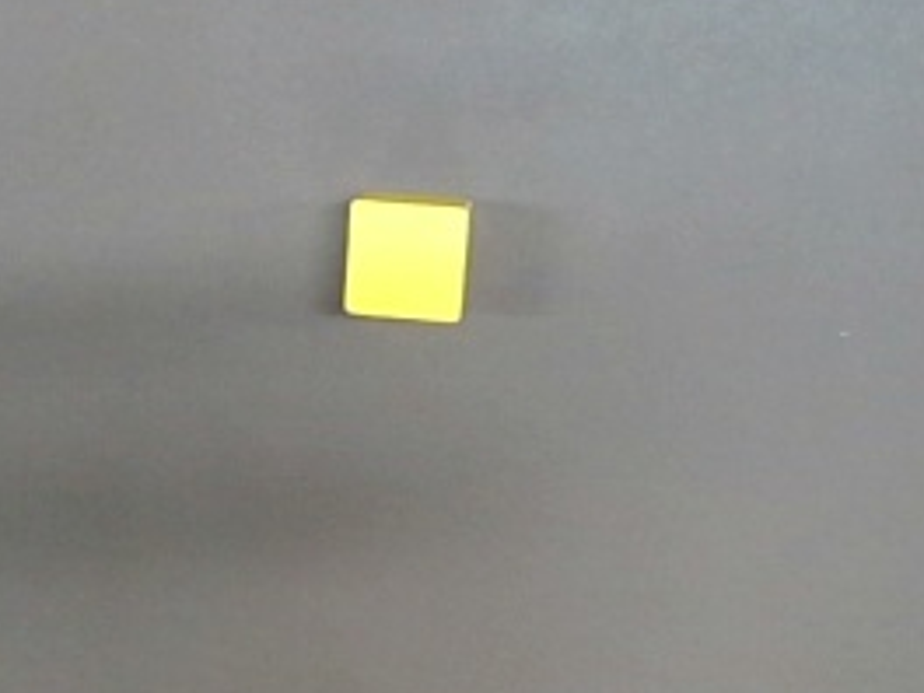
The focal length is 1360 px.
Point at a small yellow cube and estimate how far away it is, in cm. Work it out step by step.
Location: (407, 239)
Endpoints: (402, 320), (411, 198)
Size in the image = √((411 − 402)² + (320 − 198)²) = 122 px
True size ≈ 5.2 cm
Depth = focal length × true size ÷ size in the image = 1360 × 5.2 ÷ 122 = 58.0 cm
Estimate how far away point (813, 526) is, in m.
0.628
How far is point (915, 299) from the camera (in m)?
0.605
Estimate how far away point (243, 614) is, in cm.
65.6
